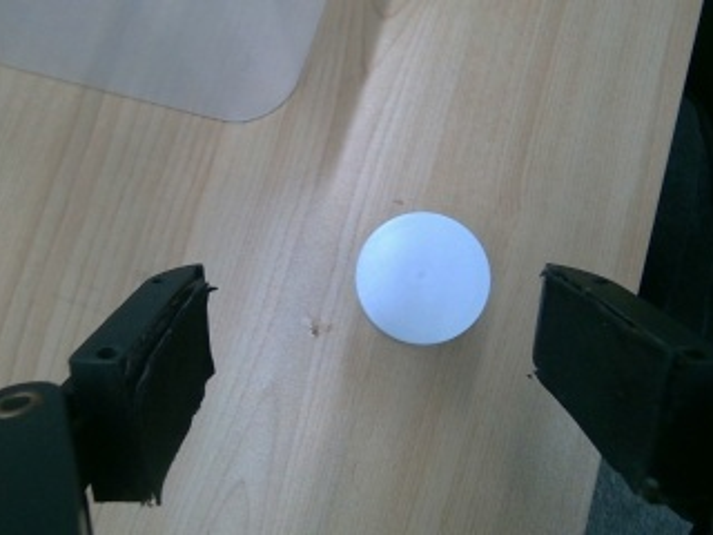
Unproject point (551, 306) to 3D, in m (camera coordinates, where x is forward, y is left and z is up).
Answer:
(0.099, -0.039, -0.008)

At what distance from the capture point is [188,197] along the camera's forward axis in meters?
0.211

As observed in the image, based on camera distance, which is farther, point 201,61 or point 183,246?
point 183,246

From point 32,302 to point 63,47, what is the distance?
11.1 centimetres

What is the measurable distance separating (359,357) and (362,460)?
0.040m

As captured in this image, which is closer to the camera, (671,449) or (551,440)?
(671,449)

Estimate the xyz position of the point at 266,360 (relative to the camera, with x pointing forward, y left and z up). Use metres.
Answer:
(0.198, 0.038, -0.038)

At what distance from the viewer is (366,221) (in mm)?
204

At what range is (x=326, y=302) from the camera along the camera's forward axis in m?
0.200

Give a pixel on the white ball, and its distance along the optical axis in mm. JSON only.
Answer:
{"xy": [424, 275], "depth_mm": 147}

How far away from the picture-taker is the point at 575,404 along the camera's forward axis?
0.093 m

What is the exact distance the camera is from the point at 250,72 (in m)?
0.193

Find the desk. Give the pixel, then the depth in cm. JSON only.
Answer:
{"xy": [471, 101], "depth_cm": 20.9}

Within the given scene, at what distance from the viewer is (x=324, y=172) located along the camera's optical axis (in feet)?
0.685

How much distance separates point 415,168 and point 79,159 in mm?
156

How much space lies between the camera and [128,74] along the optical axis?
0.651ft

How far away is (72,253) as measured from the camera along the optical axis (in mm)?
210

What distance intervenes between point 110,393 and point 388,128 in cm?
17.2

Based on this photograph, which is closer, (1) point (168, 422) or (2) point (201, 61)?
(1) point (168, 422)
